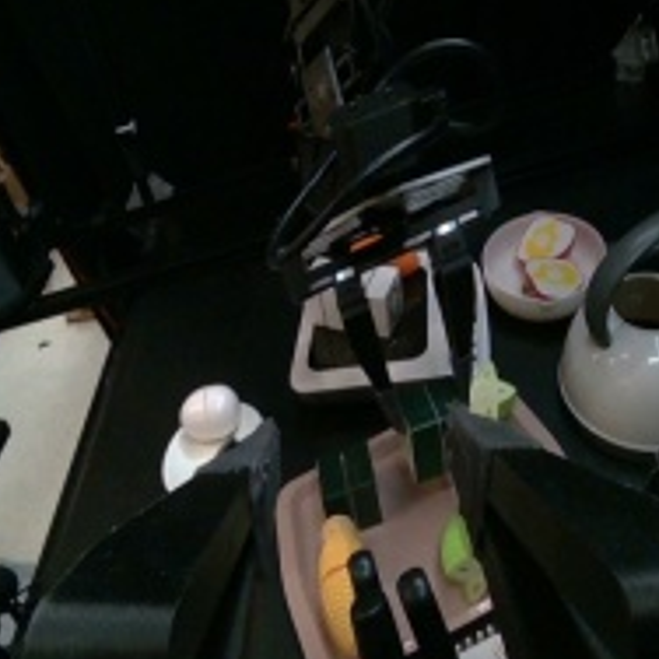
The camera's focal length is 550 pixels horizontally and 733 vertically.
Q1. Work out how far the kettle at <643, 355> is from the camera's viewpoint. Round it. Tell me briefly.
A1. Estimated at 0.38 m.

Q2. Work out how far the surface at <166, 5> is from the camera's viewpoint. Round it. Tell me briefly.
A2. Estimated at 0.82 m.

Q3. Work out how far the surface at <103, 453> is from the camera's viewpoint. Round it. Tell me briefly.
A3. Estimated at 0.56 m.

Q4. Work out how far the surface at <411, 517> is from the camera's viewpoint. Round it. Tell me briefly.
A4. Estimated at 0.41 m.

Q5. Work out how far the surface at <366, 429> is from the camera's viewpoint. Round it. Tell me briefly.
A5. Estimated at 0.49 m.

Q6. Work out how far the surface at <173, 61> is from the camera's viewpoint. Round it. Tell me briefly.
A6. Estimated at 0.85 m.

